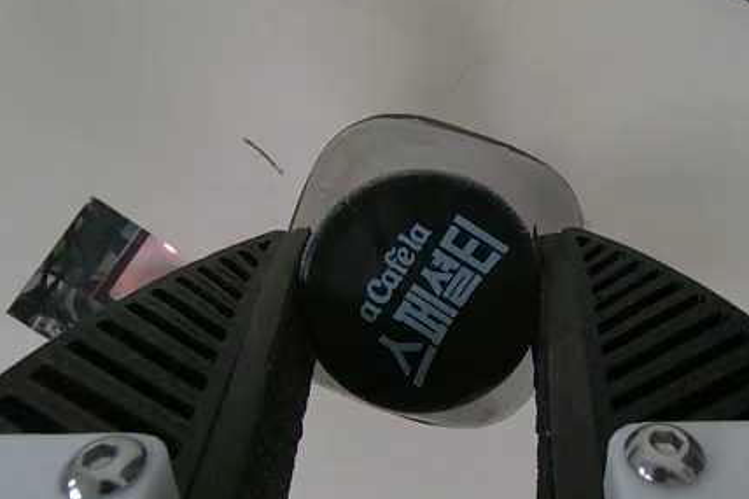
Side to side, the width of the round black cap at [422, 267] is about 3.6 cm.
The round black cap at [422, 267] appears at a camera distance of 10.5 cm.
